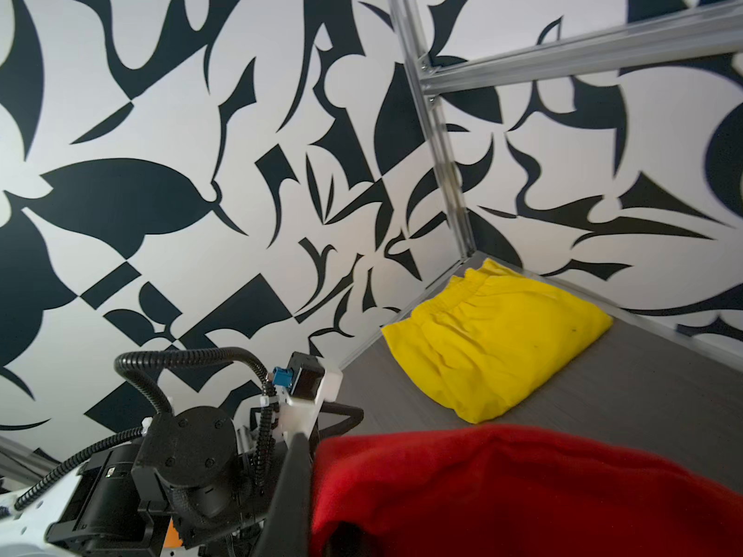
width across the yellow shorts: 30.4 cm
depth to the yellow shorts: 57.7 cm
